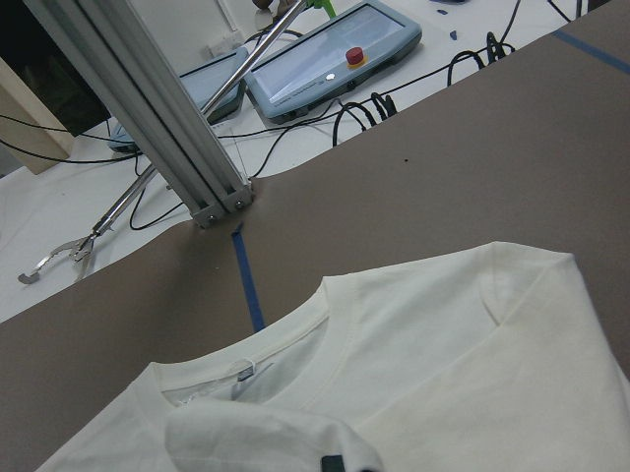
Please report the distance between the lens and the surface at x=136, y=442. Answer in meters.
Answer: 0.353
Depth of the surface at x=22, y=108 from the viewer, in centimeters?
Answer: 96.1
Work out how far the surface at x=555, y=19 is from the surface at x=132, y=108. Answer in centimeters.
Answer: 64.2
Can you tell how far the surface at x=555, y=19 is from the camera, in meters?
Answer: 0.693
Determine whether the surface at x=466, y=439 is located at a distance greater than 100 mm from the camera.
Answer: yes
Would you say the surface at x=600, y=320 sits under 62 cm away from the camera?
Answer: yes
